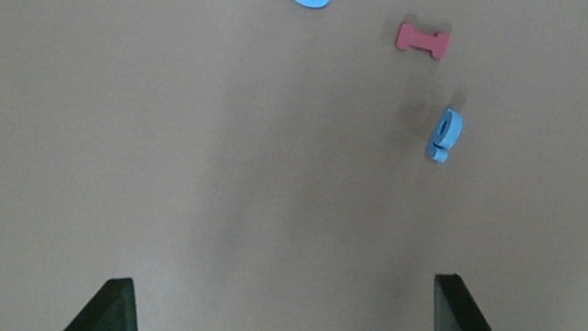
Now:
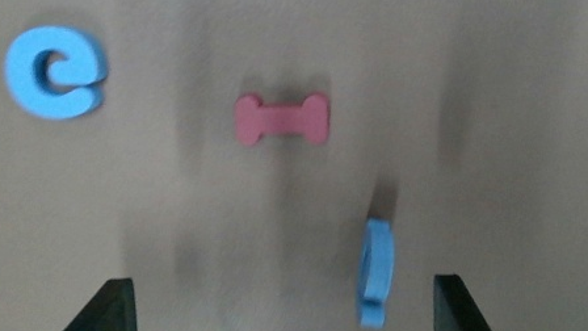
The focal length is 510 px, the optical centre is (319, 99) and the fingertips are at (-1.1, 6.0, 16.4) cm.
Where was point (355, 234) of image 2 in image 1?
[436, 115]
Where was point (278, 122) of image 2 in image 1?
[420, 41]
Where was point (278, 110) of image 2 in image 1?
[422, 35]
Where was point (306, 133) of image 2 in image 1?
[432, 51]
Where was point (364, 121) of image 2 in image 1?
[461, 55]
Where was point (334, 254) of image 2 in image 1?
[420, 123]
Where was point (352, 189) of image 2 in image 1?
[443, 90]
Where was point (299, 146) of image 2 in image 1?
[424, 58]
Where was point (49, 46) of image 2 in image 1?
out of view
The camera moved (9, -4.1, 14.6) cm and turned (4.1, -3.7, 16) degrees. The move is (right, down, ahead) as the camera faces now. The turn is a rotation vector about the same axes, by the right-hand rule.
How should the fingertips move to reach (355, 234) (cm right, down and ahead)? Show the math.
In image 1: (436, 115)
Lens distortion: small
Without the rotation = (436, 115) rotated by (-4.1, 3.7, -16) degrees = (476, 114)
Parallax in x = 476 - 355 = 121 px
Pixels from centre = 476 - 319 = 157 px
Depth = (focal length × move right - pixels from centre × move ahead) / parallax = (510 × 9 - 157 × 14.6) / 121 = (4590 - 2292.2) / 121 = 2297.8 / 121 = 19.0 cm
Right of the camera = (x - centre x) × depth / focal length = (355 - 319) × 19.0 / 510 = 1.3 cm
Down from the camera = (y - centre y) × depth / focal length = (234 - 99) × 19.0 / 510 = 5.0 cm
From the fingertips = (right, down, depth) - fingertips = (1.3, 5.0, 19.0) - (-1.1, 6.0, 16.4) = (2.4, -1.0, 2.6) cm
Would the fingertips close on that exact spot? no
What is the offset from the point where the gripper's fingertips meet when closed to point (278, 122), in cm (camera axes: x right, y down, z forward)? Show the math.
In image 1: (420, 41)
Lens distortion: small
Without the rotation = (420, 41) rotated by (-4.1, 3.7, -16) degrees = (438, 46)
Parallax in x = 438 - 278 = 160 px
Pixels from centre = 438 - 319 = 119 px
Depth = (focal length × move right - pixels from centre × move ahead) / parallax = (510 × 9 - 119 × 14.6) / 160 = (4590 - 1737.4) / 160 = 2852.6 / 160 = 17.8 cm
Right of the camera = (x - centre x) × depth / focal length = (278 - 319) × 17.8 / 510 = -1.4 cm
Down from the camera = (y - centre y) × depth / focal length = (122 - 99) × 17.8 / 510 = 0.8 cm
From the fingertips = (right, down, depth) - fingertips = (-1.4, 0.8, 17.8) - (-1.1, 6.0, 16.4) = (-0.3, -5.2, 1.4) cm
Would the fingertips close on that exact spot? no
